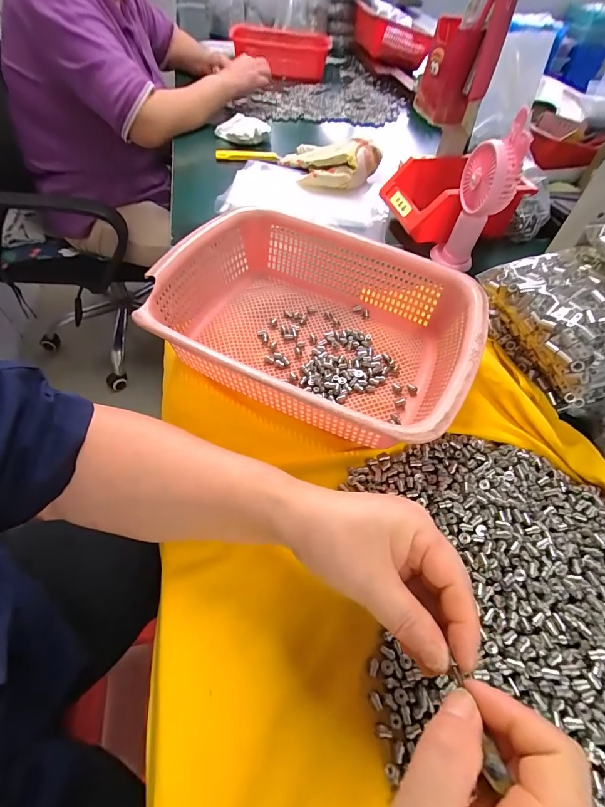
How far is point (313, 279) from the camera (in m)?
0.32
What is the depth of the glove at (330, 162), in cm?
61.6
